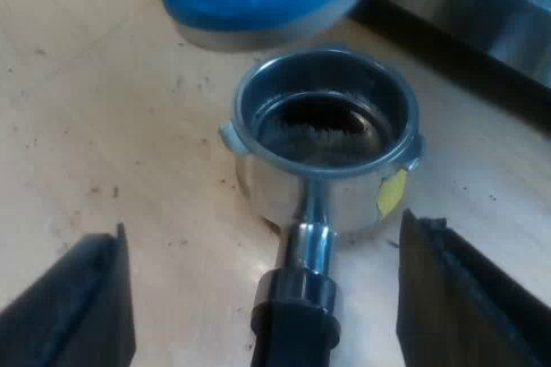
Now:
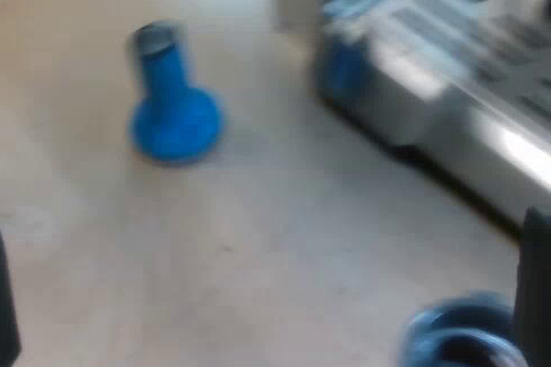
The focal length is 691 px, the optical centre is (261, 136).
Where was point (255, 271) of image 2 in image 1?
[69, 71]
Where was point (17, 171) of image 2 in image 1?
out of view
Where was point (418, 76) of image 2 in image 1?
out of view
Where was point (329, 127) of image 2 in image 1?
out of view
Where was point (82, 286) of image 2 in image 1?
out of view
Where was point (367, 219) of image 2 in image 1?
hidden
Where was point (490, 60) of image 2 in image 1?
out of view
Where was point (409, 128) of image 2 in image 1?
out of view
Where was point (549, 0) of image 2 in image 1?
out of view
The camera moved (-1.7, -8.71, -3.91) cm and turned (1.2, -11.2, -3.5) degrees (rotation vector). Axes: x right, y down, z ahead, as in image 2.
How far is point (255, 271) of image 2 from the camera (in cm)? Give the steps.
In image 1: (69, 71)
Lens distortion: small
Without the rotation = (69, 71) rotated by (-1.2, 11.2, 3.5) degrees = (213, 80)
Disparity in y = 80 - 271 = -191 px
Pixels from centre = 80 - 136 = -56 px
Depth = (focal length × move down - pixels from centre × move ahead) / disparity = (691 × (-8.71) - (-56) × (-3.91)) / (-191) = (-6018.61 - 218.96) / (-191) = -6237.57 / (-191) = 32.7 cm
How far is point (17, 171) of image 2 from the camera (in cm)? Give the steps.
In image 1: out of view, so can't triangulate
Depth ≈ 38.0 cm
